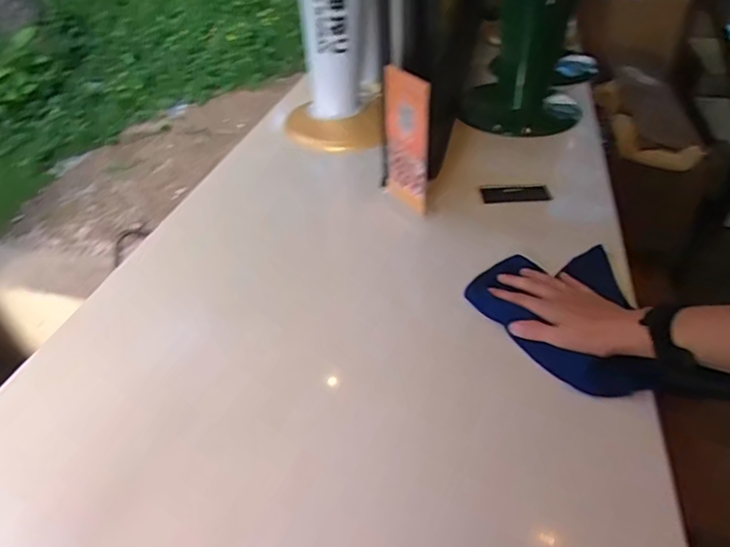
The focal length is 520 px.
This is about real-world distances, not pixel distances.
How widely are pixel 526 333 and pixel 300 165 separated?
0.569 m

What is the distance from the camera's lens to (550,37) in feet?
3.714

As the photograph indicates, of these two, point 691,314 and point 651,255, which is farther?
point 651,255

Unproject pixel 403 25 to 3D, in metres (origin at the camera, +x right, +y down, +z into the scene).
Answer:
(0.053, -0.342, 0.713)

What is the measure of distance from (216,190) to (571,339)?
671mm

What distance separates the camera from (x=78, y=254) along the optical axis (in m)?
2.153

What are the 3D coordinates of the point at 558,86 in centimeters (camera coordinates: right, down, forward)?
(46.8, -45.3, 125.8)

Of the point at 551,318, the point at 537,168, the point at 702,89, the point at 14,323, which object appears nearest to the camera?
the point at 551,318

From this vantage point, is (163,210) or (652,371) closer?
(652,371)

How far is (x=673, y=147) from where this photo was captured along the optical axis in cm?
133.7

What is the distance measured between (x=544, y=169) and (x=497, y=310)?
0.460 meters

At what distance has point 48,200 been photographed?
2354 millimetres

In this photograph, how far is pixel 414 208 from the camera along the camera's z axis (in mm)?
811

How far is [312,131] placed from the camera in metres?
0.994

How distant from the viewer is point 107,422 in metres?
0.662

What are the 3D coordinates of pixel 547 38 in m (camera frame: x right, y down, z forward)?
(0.397, -0.513, 1.130)

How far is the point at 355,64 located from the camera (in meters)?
1.015

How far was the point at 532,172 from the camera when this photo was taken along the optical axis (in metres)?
0.994

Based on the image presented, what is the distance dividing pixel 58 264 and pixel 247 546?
1.997 m

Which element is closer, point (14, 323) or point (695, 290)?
point (695, 290)

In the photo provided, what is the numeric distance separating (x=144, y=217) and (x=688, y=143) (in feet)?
6.596

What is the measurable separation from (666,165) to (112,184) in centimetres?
226.0

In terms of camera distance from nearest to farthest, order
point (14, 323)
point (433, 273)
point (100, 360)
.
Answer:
point (100, 360), point (433, 273), point (14, 323)
